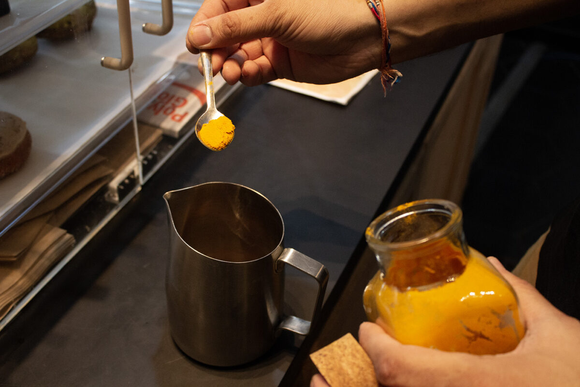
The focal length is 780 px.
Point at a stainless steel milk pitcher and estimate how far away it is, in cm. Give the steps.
Location: (229, 273)
Edges: (215, 182), (241, 363)
Apparent span = √((241 − 215)² + (363 − 182)²) = 183 px
Actual span ≈ 13.0 cm
Distance = focal length × actual span / apparent span = 780 × 13.0 / 183 = 55.4 cm
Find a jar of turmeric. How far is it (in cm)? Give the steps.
Location: (437, 284)
Edges: (377, 218), (502, 351)
Apparent span = √((502 − 377)² + (351 − 218)²) = 183 px
Actual span ≈ 10.9 cm
Distance = focal length × actual span / apparent span = 780 × 10.9 / 183 = 46.5 cm
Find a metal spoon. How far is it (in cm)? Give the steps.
Location: (208, 95)
Edges: (207, 147), (208, 51)
Apparent span = √((208 − 207)² + (147 − 51)²) = 96 px
Actual span ≈ 7.3 cm
Distance = focal length × actual span / apparent span = 780 × 7.3 / 96 = 59.3 cm
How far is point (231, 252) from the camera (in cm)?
60.5
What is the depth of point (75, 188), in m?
0.658
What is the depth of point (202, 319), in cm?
54.0
